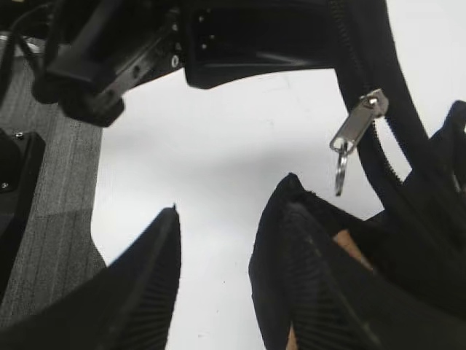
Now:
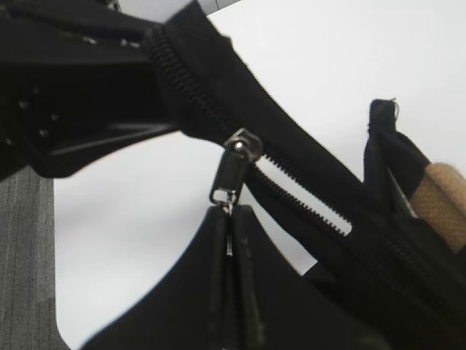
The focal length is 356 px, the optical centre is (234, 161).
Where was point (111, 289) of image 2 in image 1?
[145, 214]
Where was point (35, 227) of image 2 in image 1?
[48, 148]
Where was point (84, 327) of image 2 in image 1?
[116, 238]
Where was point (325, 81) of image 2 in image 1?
hidden
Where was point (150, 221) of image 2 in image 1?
[190, 164]
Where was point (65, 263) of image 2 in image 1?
[106, 182]
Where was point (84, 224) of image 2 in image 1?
[128, 152]
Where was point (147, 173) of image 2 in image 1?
[194, 122]
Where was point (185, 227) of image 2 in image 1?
[221, 177]
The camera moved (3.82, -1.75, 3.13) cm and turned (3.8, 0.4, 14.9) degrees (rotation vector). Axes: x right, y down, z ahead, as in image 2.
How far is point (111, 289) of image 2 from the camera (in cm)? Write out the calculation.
Same point in image 1: (145, 214)
Lens distortion: small
With the camera's turn undone = (145, 214) rotated by (-3.8, -0.4, -14.9) degrees = (161, 260)
Disparity in x = 161 − 111 = 50 px
Pixels from centre = 161 − 234 = -73 px
Depth = (focal length × move right − pixels from centre × move ahead) / disparity = (356 × 3.82 − (-73) × 3.13) / 50 = (1359.92 − (-228.49)) / 50 = 1588.41 / 50 = 31.8 cm
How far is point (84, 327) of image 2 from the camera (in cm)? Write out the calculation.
Same point in image 1: (116, 238)
Lens distortion: small
With the camera's turn undone = (116, 238) rotated by (-3.8, -0.4, -14.9) degrees = (138, 292)
Disparity in x = 138 − 84 = 54 px
Pixels from centre = 138 − 234 = -96 px
Depth = (focal length × move right − pixels from centre × move ahead) / disparity = (356 × 3.82 − (-96) × 3.13) / 54 = (1359.92 − (-300.48)) / 54 = 1660.4 / 54 = 30.7 cm
